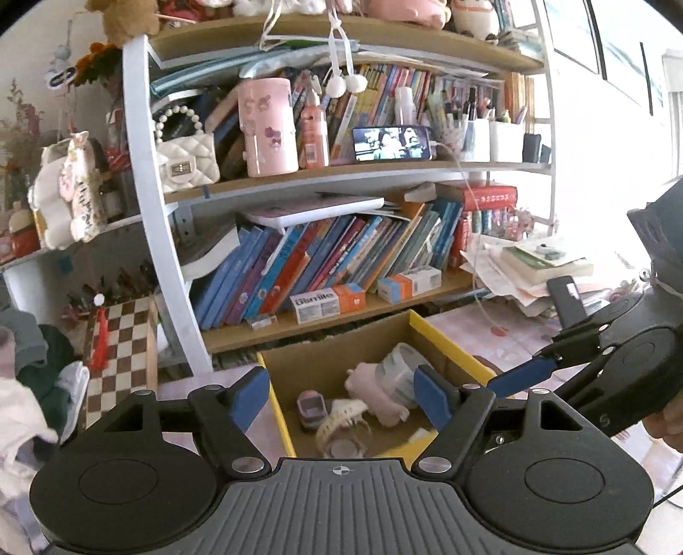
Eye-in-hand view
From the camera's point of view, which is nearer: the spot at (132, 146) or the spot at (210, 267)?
the spot at (132, 146)
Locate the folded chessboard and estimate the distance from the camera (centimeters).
(120, 342), 45.3 centimeters
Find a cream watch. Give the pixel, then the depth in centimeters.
not visible
